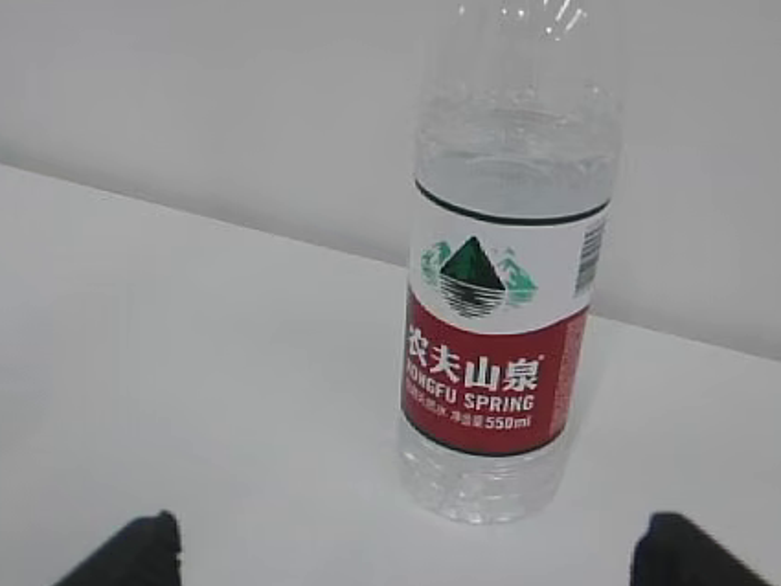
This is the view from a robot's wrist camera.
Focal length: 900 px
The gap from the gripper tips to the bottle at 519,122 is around 0.175 m.
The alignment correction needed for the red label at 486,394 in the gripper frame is 0.031 m to the right and 0.061 m down.
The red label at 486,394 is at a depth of 0.300 m.
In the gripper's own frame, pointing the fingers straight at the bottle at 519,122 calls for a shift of 0.038 m to the right and 0.027 m up.
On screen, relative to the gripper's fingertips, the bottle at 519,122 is higher.
